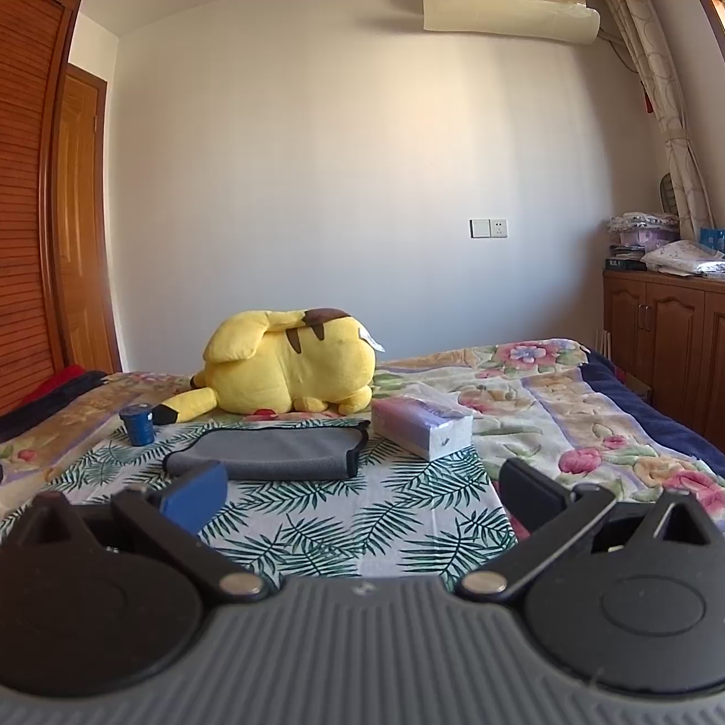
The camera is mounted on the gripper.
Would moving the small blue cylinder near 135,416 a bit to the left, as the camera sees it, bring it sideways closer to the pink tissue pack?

no

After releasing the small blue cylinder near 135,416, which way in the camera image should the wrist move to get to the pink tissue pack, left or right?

right

